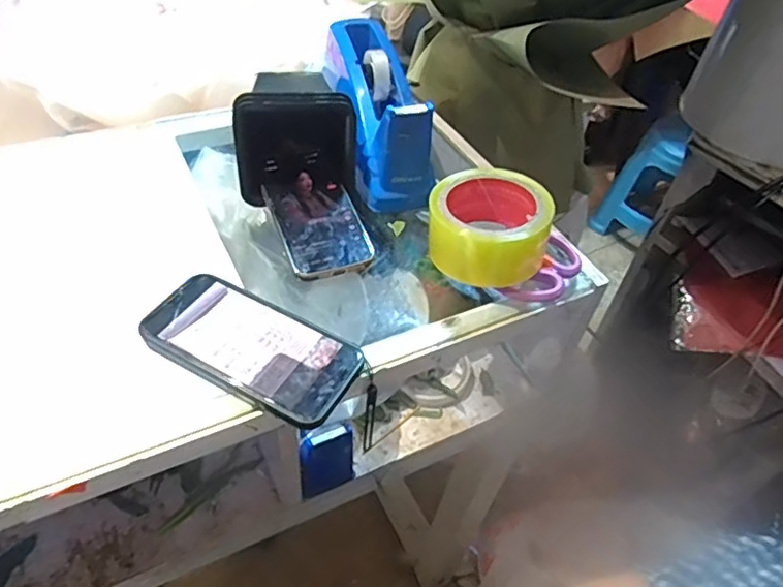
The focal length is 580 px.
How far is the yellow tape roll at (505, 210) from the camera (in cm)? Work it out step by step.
Edges: (428, 226), (552, 226)
Real size across the view ≈ 10.6 cm
Size in pixels = 552 - 428 = 124 px
Depth = focal length * real size / size in pixels = 580 * 10.6 / 124 = 49.6 cm
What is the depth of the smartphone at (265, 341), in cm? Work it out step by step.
Edges: (159, 304), (343, 396)
Real size across the view ≈ 15.3 cm
Size in pixels = sqrt((343 - 159)^2 + (396 - 304)^2) = 206 px
Depth = focal length * real size / size in pixels = 580 * 15.3 / 206 = 43.1 cm
